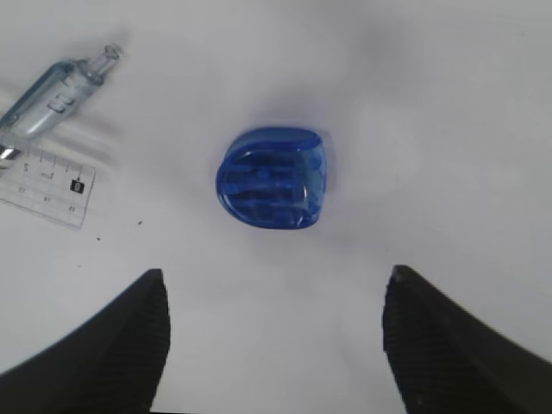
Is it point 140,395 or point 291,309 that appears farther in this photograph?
point 291,309

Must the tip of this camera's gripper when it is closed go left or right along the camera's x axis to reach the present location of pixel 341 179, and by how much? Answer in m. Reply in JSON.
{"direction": "right", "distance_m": 0.027}

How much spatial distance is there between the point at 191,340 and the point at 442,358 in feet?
0.523

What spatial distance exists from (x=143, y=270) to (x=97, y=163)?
5.5 cm

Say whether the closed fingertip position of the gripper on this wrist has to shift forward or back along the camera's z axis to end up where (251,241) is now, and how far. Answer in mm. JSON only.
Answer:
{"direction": "forward", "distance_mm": 65}

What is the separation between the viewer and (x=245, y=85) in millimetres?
156

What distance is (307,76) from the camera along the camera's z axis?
0.153 meters

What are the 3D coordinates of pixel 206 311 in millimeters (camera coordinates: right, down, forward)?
(-35, 59, 207)

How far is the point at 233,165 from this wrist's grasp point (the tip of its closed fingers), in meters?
0.048

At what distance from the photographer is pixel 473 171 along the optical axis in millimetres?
164

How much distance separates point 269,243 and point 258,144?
0.055 m

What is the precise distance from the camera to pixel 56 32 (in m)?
0.153

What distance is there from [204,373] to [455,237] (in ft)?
0.478

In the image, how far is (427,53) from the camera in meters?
0.146

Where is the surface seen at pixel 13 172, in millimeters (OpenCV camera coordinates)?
(-105, -7, 169)

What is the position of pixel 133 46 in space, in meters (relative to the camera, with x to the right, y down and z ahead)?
(-0.052, -0.052, 0.153)

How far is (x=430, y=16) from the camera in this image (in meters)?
0.141

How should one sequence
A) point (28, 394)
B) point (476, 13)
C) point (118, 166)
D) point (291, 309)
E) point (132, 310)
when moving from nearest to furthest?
point (28, 394) → point (132, 310) → point (476, 13) → point (118, 166) → point (291, 309)

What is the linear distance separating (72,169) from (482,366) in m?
0.152

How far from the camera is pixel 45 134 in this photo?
166 millimetres

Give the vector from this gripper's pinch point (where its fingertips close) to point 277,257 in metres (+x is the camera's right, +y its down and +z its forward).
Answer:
(0.001, 0.005, 0.068)

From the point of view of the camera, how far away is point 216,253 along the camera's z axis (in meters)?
0.191

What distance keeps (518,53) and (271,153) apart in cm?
9.0

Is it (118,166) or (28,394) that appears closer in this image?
(28,394)

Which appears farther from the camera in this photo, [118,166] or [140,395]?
[118,166]

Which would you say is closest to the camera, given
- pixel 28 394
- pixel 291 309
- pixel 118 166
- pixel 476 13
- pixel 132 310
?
pixel 28 394

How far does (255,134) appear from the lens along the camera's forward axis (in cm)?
15.8
